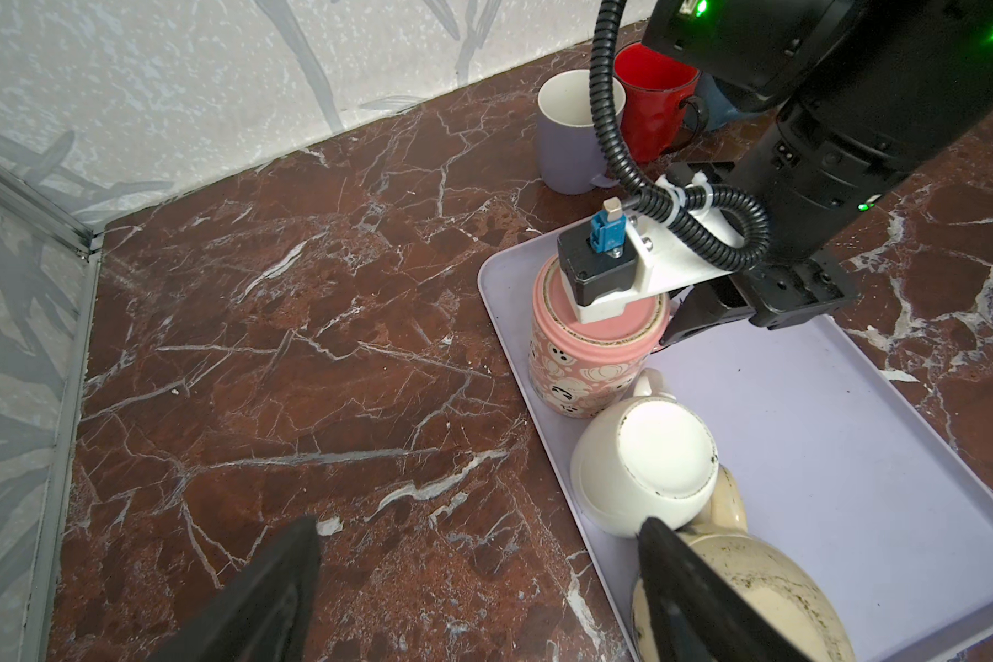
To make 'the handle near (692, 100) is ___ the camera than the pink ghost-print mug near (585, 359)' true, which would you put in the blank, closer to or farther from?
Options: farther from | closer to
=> farther from
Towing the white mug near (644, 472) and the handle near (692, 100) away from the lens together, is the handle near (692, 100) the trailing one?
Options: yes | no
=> no
